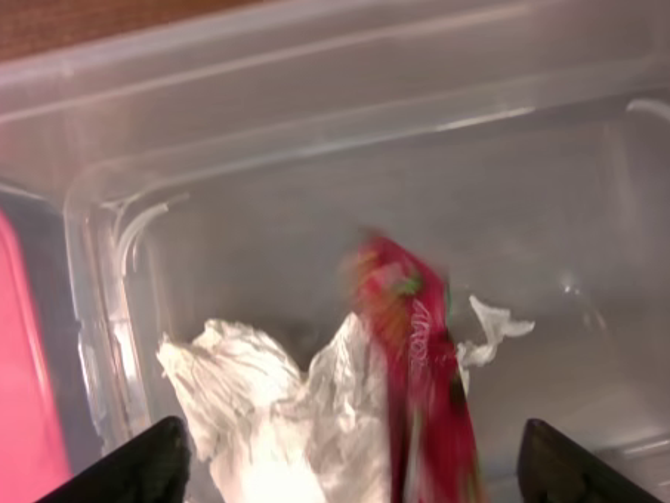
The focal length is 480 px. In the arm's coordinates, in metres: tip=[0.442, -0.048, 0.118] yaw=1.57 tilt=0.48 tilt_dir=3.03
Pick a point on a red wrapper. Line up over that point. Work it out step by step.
Red wrapper: pixel (417, 372)
Going straight down, the gripper lands at: (341, 363)
Error right in the image ~ 0.029 m
Error up in the image ~ -0.002 m
Image right, in the arm's axes = (cos(yaw), sin(yaw)) = (cos(1.57), sin(1.57)) = (0.001, 1.000)
Image up, in the arm's axes = (-sin(yaw), cos(yaw)) = (-1.000, 0.001)
Move = error right * image right + error up * image up = 0.029 * (0.001, 1.000) + (-0.002) * (-1.000, 0.001) = (0.002, 0.029) m
New position = tip + move = (0.442, -0.048) + (0.002, 0.029) = (0.444, -0.019) m
Length of the move = sqrt(0.002**2 + 0.029**2) = 0.029 m
Lined up before the move (within 0.02 m)? 0.029 >= 0.02, so no
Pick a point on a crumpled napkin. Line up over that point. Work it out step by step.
Crumpled napkin: pixel (262, 422)
Going straight down, the gripper lands at: (341, 363)
Error right in the image ~ -0.031 m
Error up in the image ~ -0.022 m
Image right, in the arm's axes = (cos(yaw), sin(yaw)) = (cos(1.57), sin(1.57)) = (0.001, 1.000)
Image up, in the arm's axes = (-sin(yaw), cos(yaw)) = (-1.000, 0.001)
Move = error right * image right + error up * image up = -0.031 * (0.001, 1.000) + (-0.022) * (-1.000, 0.001) = (0.022, -0.031) m
New position = tip + move = (0.442, -0.048) + (0.022, -0.031) = (0.464, -0.079) m
Length of the move = sqrt(0.022**2 + (-0.031)**2) = 0.038 m
Lined up before the move (within 0.02 m)? 0.038 >= 0.02, so no
